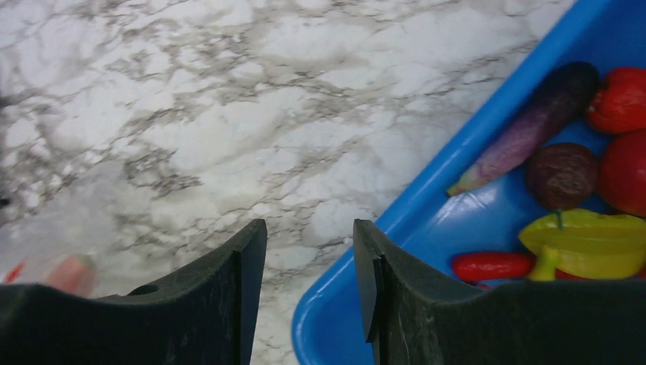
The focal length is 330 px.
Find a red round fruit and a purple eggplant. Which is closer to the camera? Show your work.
Red round fruit: at (622, 169), depth ≈ 26.4 cm
Purple eggplant: at (557, 103), depth ≈ 29.1 cm
Compare the depths: 26.4 < 29.1
Answer: red round fruit
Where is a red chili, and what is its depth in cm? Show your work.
Pixel: (492, 265)
Edge pixels: (492, 251), (494, 278)
Apparent size = √((494 − 492)² + (278 − 251)²) = 27 px
True size ≈ 2.4 cm
Depth = focal length × true size / apparent size = 330 × 2.4 / 27 = 29.3 cm
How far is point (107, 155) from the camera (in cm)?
43.0
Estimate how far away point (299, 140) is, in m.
0.382
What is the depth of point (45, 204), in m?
0.443
